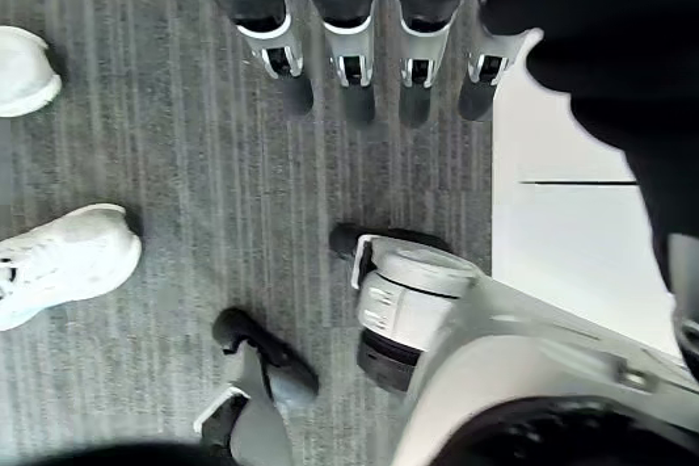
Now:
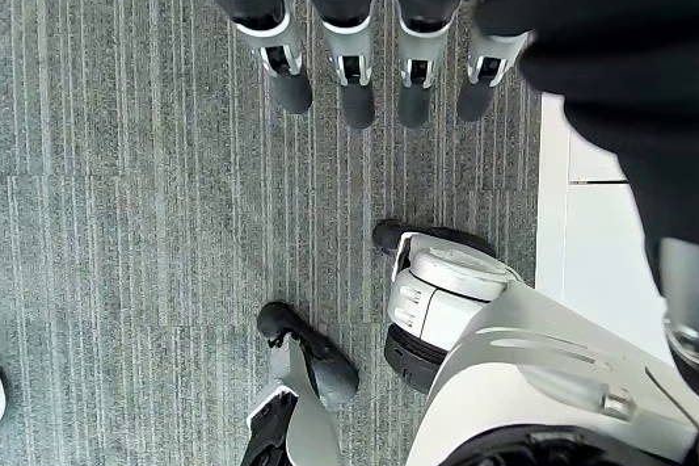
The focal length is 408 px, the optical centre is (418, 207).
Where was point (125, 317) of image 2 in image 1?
[73, 330]
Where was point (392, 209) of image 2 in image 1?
[349, 211]
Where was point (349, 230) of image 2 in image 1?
[304, 234]
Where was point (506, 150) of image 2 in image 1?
[461, 150]
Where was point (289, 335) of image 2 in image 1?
[245, 342]
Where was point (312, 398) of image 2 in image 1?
[266, 401]
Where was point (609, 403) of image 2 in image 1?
moved
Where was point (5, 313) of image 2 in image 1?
out of view
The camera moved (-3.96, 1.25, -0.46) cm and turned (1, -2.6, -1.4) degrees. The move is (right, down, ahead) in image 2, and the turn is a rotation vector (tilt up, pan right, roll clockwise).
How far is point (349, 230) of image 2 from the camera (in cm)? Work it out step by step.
Same point in image 1: (304, 234)
Lens distortion: small
Corrected for the turn = (304, 234) rotated by (-1, 2.6, 1.4) degrees = (323, 238)
Shift in x = 323 - 349 = -26 px
Pixels from centre = 323 - 418 = -95 px
Depth = (focal length * move right - pixels from centre * move ahead) / shift = (408 * (-3.96) - (-95) * (-0.46)) / (-26) = (-1615.68 - 43.7) / (-26) = -1659.38 / (-26) = 63.8 cm
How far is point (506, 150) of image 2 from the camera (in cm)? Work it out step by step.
Same point in image 1: (461, 150)
Lens distortion: small
Corrected for the turn = (461, 150) rotated by (-1, 2.6, 1.4) degrees = (481, 158)
Shift in x = 481 - 506 = -25 px
Pixels from centre = 481 - 418 = 63 px
Depth = (focal length * move right - pixels from centre * move ahead) / shift = (408 * (-3.96) - 63 * (-0.46)) / (-25) = (-1615.68 - (-28.98)) / (-25) = -1586.7 / (-25) = 63.5 cm
